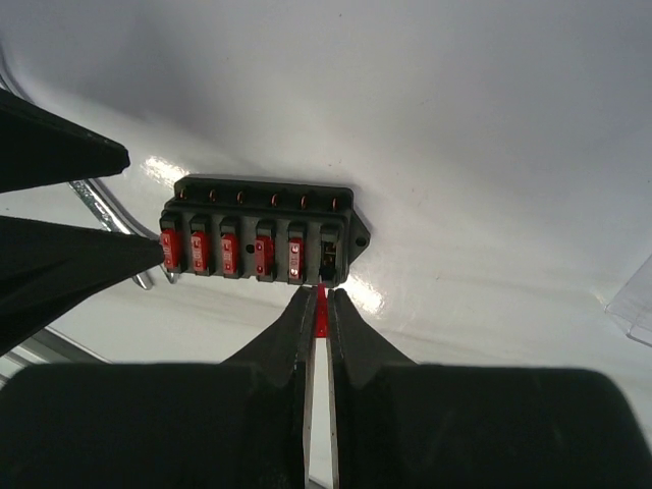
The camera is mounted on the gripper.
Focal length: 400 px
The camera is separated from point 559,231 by 20 cm.
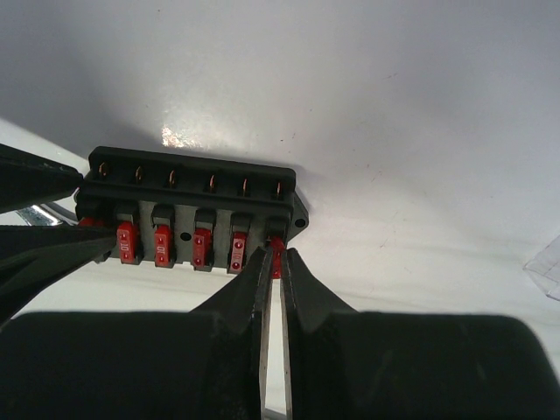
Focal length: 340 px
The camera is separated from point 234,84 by 14 cm.
